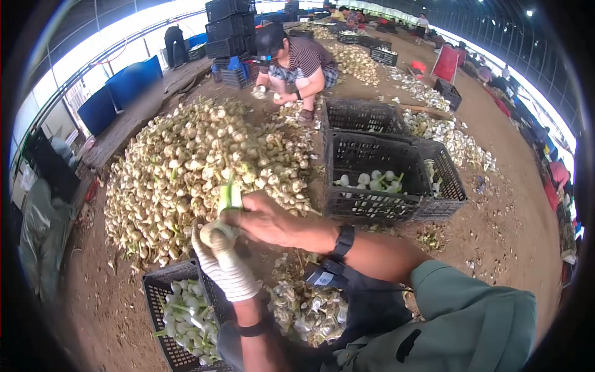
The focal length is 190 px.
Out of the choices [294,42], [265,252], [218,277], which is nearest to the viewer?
[218,277]

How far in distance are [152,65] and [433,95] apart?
422.0cm

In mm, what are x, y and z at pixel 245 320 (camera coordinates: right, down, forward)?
(-85, 221, 230)

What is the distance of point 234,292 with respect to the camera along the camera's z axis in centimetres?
23.6

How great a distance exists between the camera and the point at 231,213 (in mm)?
265

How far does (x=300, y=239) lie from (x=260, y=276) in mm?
615

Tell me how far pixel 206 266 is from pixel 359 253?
23.7 centimetres

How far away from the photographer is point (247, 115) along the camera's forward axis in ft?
4.859

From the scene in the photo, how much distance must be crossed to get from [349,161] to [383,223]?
39.1 centimetres

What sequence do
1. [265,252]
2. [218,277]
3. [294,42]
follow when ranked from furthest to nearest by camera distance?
[294,42], [265,252], [218,277]

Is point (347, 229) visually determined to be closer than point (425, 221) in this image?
Yes

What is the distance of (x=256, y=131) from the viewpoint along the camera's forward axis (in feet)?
4.272

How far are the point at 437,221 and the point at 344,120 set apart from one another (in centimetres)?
88.2

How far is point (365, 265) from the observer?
280mm

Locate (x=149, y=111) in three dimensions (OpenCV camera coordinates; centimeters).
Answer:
(-165.1, -74.7, 151.1)

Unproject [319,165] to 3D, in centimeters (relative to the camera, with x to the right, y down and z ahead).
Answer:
(11.8, -8.2, 110.7)

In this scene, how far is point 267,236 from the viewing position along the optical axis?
25.5 cm

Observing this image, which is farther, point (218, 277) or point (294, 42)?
point (294, 42)

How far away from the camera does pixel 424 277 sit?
22.1 cm

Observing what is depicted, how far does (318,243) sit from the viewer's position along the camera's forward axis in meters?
0.269

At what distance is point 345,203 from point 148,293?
0.942m

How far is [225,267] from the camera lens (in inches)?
8.90
